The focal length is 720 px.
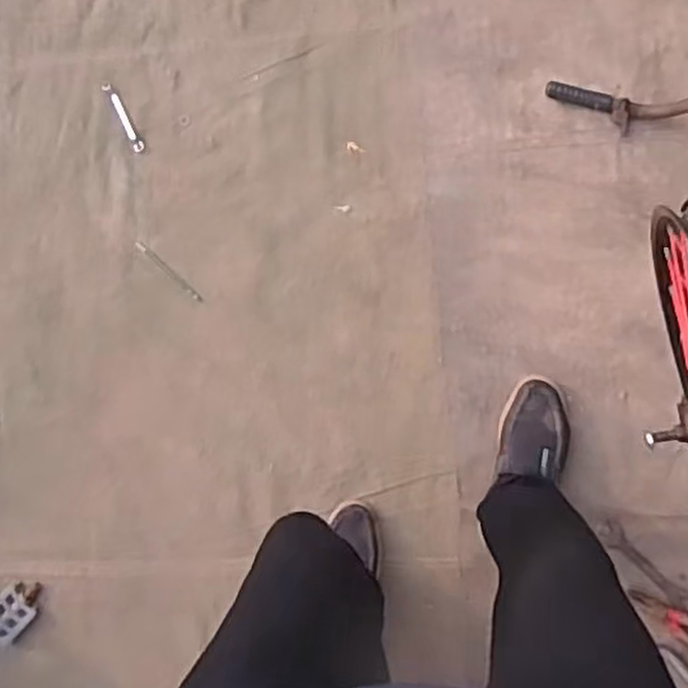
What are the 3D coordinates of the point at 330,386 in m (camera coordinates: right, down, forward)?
(-0.022, 0.060, 1.226)

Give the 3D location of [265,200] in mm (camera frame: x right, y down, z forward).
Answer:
(-133, -249, 1202)

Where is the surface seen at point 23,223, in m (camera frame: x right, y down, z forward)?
(-0.559, -0.218, 1.246)

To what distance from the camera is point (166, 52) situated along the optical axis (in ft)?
3.94

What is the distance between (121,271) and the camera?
4.062ft

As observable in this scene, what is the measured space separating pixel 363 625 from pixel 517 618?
0.19 meters

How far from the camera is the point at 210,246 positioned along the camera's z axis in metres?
1.22

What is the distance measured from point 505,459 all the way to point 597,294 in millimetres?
299

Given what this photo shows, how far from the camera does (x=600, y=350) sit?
45.69 inches

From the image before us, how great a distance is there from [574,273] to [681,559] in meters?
0.46

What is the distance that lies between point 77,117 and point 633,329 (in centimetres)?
100.3

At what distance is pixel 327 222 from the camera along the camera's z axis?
119.5 centimetres

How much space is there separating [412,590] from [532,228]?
1.979ft

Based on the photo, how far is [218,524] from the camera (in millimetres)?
1249

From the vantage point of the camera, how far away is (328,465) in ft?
4.06

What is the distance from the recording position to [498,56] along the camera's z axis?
1.15 meters

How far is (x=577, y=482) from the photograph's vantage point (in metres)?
1.17

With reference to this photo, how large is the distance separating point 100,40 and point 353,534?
37.00 inches
